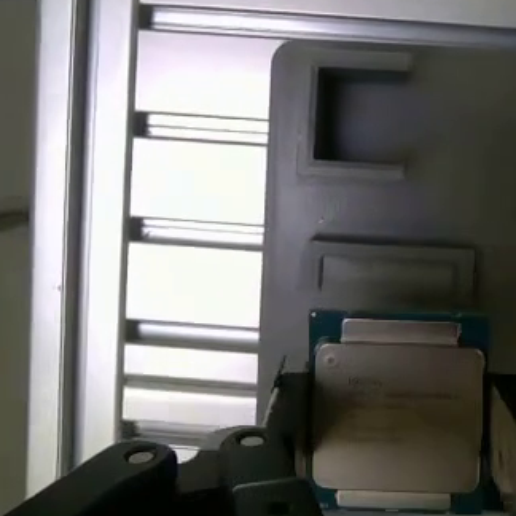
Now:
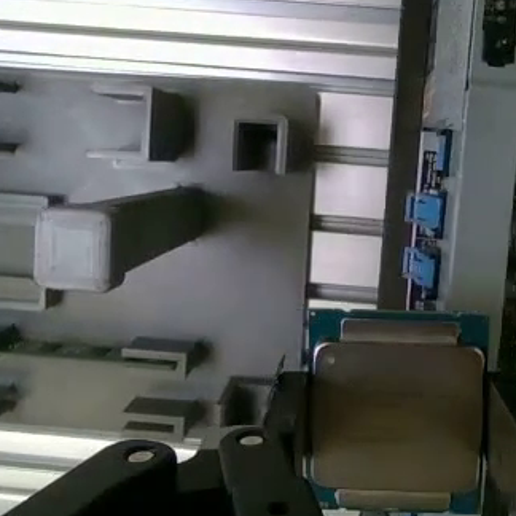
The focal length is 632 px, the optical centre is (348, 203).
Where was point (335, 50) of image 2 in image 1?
out of view
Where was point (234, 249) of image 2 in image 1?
out of view
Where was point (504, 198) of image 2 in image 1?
out of view
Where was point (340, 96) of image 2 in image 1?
out of view
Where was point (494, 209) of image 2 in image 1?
out of view
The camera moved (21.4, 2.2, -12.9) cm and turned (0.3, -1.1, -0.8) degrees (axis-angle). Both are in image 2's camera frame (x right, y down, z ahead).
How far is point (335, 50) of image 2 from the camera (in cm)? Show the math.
Match in image 1: out of view, so can't triangulate
Depth ≈ 35.2 cm
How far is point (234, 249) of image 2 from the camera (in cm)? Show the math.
Match in image 1: out of view, so can't triangulate
Depth ≈ 35.8 cm
